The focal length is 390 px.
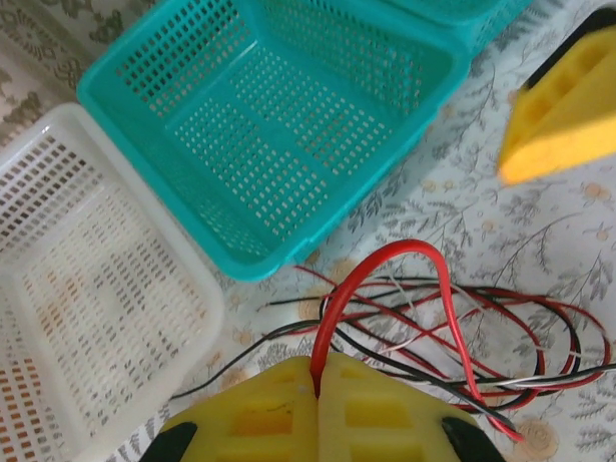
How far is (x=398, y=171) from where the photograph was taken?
40.0 centimetres

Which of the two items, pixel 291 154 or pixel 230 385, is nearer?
pixel 230 385

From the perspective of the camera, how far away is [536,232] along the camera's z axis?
0.339 m

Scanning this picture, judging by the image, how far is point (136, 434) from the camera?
0.378 metres

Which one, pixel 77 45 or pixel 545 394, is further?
pixel 77 45

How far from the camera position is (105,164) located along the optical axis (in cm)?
48.1

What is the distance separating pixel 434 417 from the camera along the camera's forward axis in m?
0.064

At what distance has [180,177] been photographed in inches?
15.94

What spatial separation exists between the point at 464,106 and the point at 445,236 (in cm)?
14.6

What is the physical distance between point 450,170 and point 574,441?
0.243 meters

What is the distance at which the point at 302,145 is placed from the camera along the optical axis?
442 millimetres

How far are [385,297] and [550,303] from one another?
13.5 centimetres

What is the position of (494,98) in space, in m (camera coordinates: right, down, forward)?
(0.192, -0.136, 0.398)

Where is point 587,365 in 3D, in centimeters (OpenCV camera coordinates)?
(21.4, 10.3, 29.3)

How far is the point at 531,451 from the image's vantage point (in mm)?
284

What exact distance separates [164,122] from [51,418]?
0.360 meters

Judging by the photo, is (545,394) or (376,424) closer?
(376,424)
